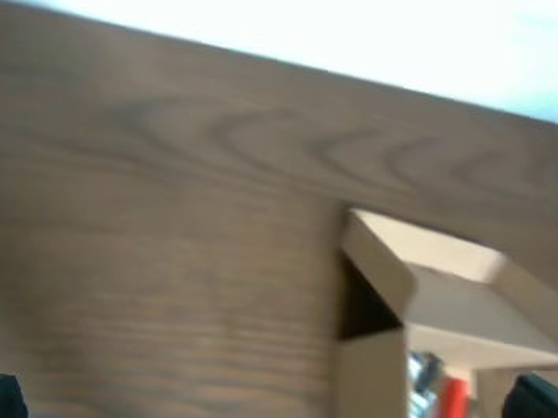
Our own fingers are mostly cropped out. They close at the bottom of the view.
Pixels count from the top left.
Question: How far back from the lens is the box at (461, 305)?
Answer: The picture puts the box at a depth of 47.8 cm.

Question: What's the horizontal offset of the box from the tool tip in this view?
Answer: The side-to-side move that centers the gripper on the box is 19.2 cm to the right.

